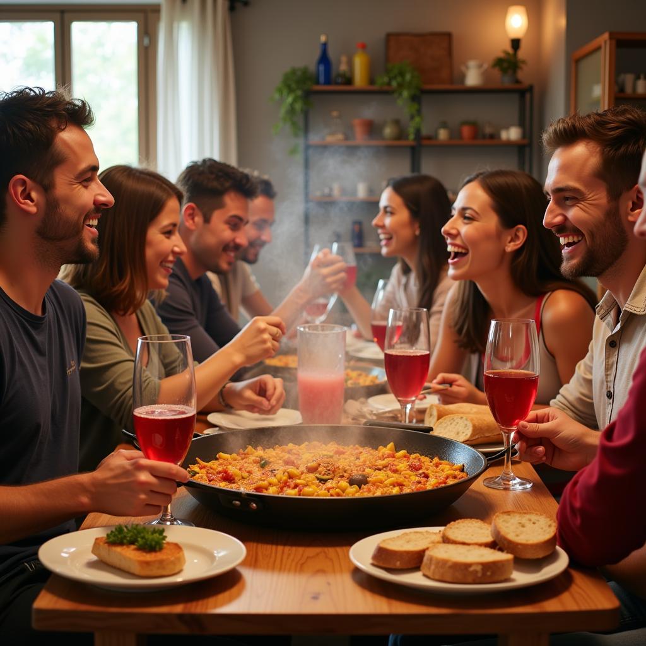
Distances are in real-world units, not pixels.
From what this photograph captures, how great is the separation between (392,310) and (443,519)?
65 cm

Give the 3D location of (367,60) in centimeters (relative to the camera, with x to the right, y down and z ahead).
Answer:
(36, -215, 653)

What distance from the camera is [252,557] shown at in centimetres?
108

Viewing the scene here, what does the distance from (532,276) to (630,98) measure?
346 centimetres

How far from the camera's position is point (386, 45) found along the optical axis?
6.64 meters

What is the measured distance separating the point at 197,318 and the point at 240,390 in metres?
1.08

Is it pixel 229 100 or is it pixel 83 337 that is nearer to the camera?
pixel 83 337

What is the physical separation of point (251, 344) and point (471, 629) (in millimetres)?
1150

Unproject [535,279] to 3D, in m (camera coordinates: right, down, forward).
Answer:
(0.66, -0.13, 2.49)

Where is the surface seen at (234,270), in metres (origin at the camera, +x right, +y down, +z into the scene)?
(-0.46, -0.27, 4.17)

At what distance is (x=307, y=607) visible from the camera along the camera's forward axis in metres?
0.92

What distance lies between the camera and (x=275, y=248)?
282 inches

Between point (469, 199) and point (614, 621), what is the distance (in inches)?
72.5

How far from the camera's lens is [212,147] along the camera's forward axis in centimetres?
663

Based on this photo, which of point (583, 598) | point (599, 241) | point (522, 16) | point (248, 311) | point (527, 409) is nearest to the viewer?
point (583, 598)

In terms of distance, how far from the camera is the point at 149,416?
115cm

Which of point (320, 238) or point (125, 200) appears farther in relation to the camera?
point (320, 238)

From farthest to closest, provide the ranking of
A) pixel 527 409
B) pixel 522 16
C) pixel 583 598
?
pixel 522 16 → pixel 527 409 → pixel 583 598

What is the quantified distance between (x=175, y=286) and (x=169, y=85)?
4.15m

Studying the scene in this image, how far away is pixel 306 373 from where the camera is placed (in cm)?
182

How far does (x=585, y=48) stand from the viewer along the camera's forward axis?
18.7 ft

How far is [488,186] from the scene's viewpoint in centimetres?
259

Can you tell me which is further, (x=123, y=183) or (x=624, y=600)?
(x=123, y=183)
